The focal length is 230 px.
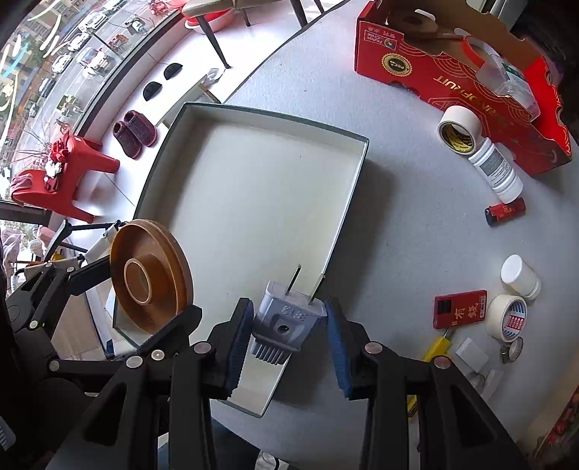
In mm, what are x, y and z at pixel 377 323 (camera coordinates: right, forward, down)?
(88, 208, 88)

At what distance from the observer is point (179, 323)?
4.57 inches

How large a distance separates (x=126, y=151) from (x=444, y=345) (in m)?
1.31

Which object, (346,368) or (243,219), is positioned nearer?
(346,368)

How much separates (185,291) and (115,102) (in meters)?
1.56

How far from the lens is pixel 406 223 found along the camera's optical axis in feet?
0.70

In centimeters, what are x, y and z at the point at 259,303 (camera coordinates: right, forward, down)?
(-3.0, 22.2, 6.8)

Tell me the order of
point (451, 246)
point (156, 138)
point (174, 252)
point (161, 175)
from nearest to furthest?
1. point (174, 252)
2. point (451, 246)
3. point (161, 175)
4. point (156, 138)

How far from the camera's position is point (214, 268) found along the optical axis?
0.761 ft

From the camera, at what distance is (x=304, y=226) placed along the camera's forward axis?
22.2cm

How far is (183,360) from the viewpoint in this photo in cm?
6.4

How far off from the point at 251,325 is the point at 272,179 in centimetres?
15.9

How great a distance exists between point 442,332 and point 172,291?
259 mm

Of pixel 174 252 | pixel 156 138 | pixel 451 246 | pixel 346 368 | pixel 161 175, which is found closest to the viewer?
pixel 346 368

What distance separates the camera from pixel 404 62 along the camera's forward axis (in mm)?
175

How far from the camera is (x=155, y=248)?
14.1cm

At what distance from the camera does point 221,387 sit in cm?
6.0

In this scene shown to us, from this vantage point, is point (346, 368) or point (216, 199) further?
point (216, 199)

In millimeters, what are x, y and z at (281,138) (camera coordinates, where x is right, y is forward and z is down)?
(-8, 233, -103)

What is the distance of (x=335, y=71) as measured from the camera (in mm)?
238

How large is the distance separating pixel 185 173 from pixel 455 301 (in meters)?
0.33

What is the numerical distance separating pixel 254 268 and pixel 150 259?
0.354 ft
